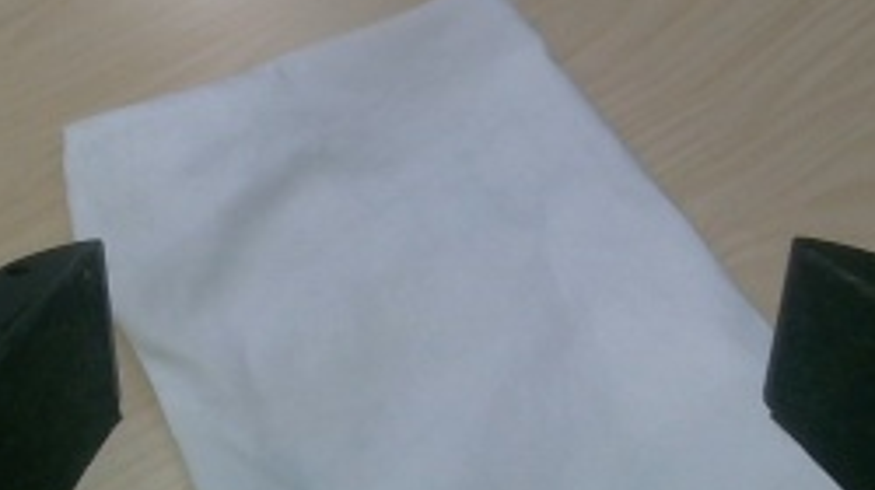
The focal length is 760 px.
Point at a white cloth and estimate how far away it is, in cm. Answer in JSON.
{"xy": [439, 320], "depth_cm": 23.6}
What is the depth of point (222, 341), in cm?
23.2
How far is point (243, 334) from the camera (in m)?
0.23
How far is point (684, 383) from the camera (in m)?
0.21
